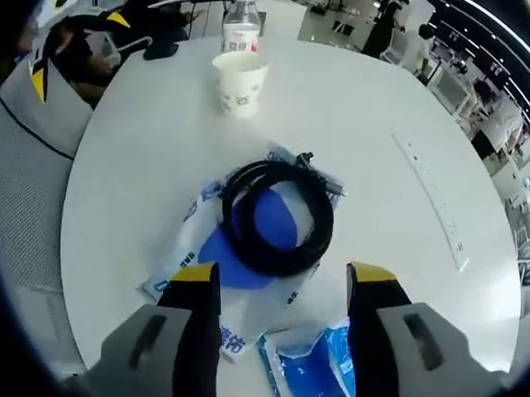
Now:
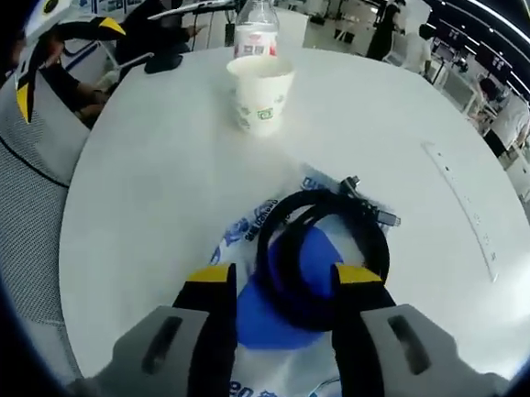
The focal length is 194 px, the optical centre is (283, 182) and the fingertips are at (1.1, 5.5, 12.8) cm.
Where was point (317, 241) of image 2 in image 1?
[274, 202]
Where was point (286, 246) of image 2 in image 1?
[246, 203]
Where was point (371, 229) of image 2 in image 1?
[320, 197]
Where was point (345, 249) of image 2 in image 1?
[298, 212]
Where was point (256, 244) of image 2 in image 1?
[223, 200]
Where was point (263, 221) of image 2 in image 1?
[232, 183]
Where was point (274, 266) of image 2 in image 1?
[237, 219]
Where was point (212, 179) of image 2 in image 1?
[195, 150]
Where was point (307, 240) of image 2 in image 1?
[264, 200]
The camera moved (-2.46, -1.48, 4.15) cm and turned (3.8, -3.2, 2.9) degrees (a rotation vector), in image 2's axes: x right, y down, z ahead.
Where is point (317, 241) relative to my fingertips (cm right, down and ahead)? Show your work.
Match in image 1: (274, 202)
Lens distortion: small
With the camera's turn undone = (274, 202) rotated by (-3.8, 3.2, -2.9) degrees = (286, 215)
Disparity in x = 286 - 317 = -31 px
Pixels from centre = 286 - 283 = 3 px
Depth = (focal length · move right - pixels from centre · move ahead) / disparity = (194 · (-2.46) - 3 · 4.15) / (-31) = (-477.24 - 12.45) / (-31) = -489.69 / (-31) = 15.8 cm
Right of the camera ≈ 2.9 cm
Down from the camera ≈ 5.1 cm
From the fingertips = (right, down, depth) - fingertips = (2.9, 5.1, 15.8) - (1.1, 5.5, 12.8) = (1.8, -0.4, 3.0) cm
Between the fingers? no
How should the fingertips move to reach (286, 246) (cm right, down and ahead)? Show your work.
Match in image 1: (246, 203)
Lens distortion: small
With the camera's turn undone = (246, 203) rotated by (-3.8, 3.2, -2.9) degrees = (258, 217)
Disparity in y = 217 - 246 = -29 px
Pixels from centre = 217 - 182 = 35 px
Depth = (focal length · move down - pixels from centre · move ahead) / disparity = (194 · (-1.48) - 35 · 4.15) / (-29) = (-287.12 - 145.25) / (-29) = -432.37 / (-29) = 14.9 cm
Right of the camera ≈ 0.2 cm
Down from the camera ≈ 5.1 cm
From the fingertips = (right, down, depth) - fingertips = (0.2, 5.1, 14.9) - (1.1, 5.5, 12.8) = (-0.9, -0.4, 2.1) cm
Between the fingers? no
